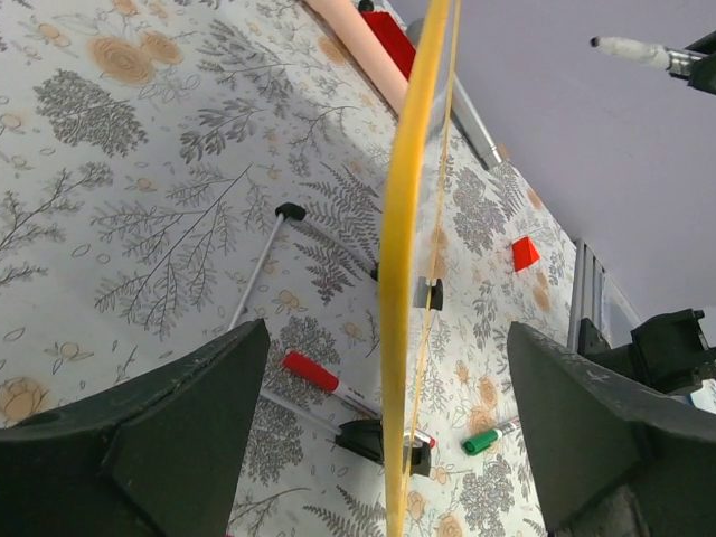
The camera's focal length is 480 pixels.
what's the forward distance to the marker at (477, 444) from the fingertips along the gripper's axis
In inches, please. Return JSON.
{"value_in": 2.7}

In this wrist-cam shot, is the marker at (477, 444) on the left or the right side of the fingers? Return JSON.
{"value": "right"}

